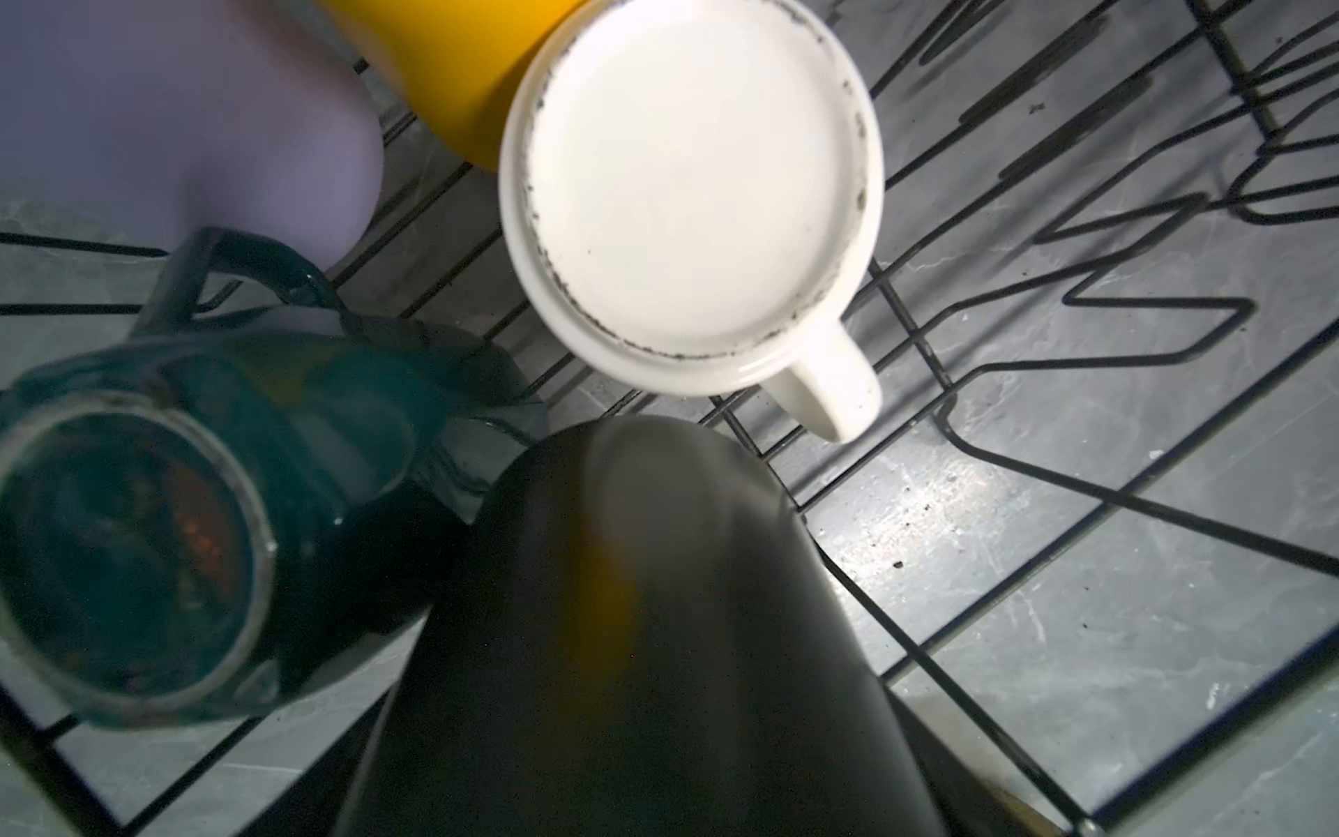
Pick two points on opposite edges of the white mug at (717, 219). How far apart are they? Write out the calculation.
True size ≈ 8.0 cm
Endpoints: (502, 217), (880, 221)
Size in pixels = √((880 − 502)² + (221 − 217)²) = 378 px
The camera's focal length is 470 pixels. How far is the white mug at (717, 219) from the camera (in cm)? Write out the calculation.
Distance from the camera = focal length × true size / size in pixels = 470 × 8.0 / 378 = 9.9 cm
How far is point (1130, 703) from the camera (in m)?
0.220
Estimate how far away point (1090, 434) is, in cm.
20.9
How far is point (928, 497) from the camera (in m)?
0.211
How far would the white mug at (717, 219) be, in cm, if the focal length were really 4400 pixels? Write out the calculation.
Distance from the camera = focal length × true size / size in pixels = 4400 × 8.0 / 378 = 93.1 cm
